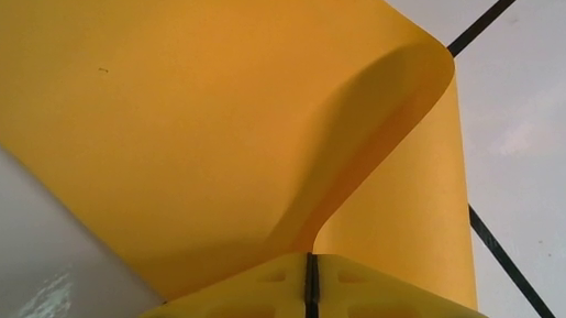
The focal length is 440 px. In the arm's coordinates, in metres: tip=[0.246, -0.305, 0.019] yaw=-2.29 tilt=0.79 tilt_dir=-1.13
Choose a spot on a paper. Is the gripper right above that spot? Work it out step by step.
Paper: at (155, 91)
Spot straight below the gripper: (295, 269)
Gap right in the picture ≈ -0.036 m
Gap up in the picture ≈ 0.041 m
Picture right, in the arm's axes = (cos(yaw), sin(yaw)) = (cos(-2.29), sin(-2.29)) = (-0.659, -0.752)
Picture up, in the arm's axes = (-sin(yaw), cos(yaw)) = (0.752, -0.659)
Move = gap right * picture right + gap up * picture up = -0.036 * (-0.659, -0.752) + 0.041 * (0.752, -0.659) = (0.055, 0.000) m
Target = tip + move = (0.246, -0.305) + (0.055, 0.000) = (0.301, -0.305) m
Length of the move = sqrt(0.055^2 + 0.000^2) = 0.055 m
Lined up (within 0.02 m)? 0.055 >= 0.02, so no
